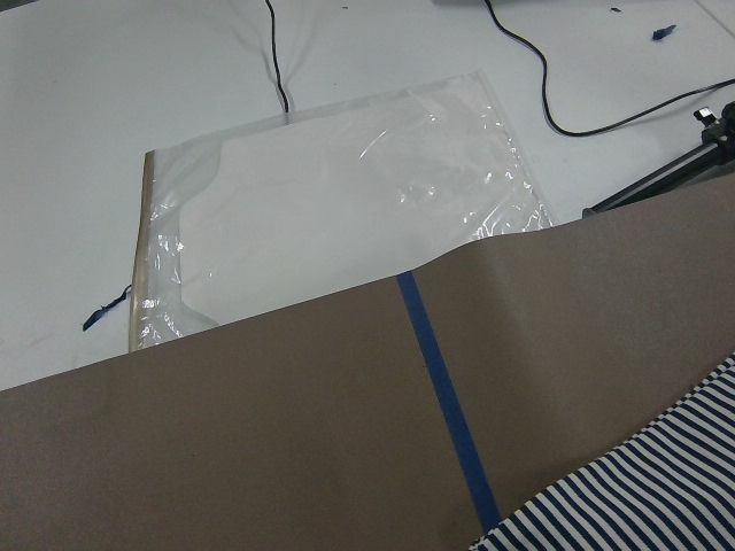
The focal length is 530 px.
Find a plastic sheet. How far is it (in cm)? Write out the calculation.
Position in the image: (269, 215)
Edge pixels: (137, 252), (513, 143)
Size in pixels = √((513 - 137)² + (252 - 143)²) = 391 px
Real size ≈ 37.5 cm
Depth = focal length · real size / size in pixels = 530 · 37.5 / 391 = 50.8 cm
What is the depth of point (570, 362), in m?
0.290
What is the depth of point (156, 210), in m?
0.531
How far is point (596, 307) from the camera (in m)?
0.303
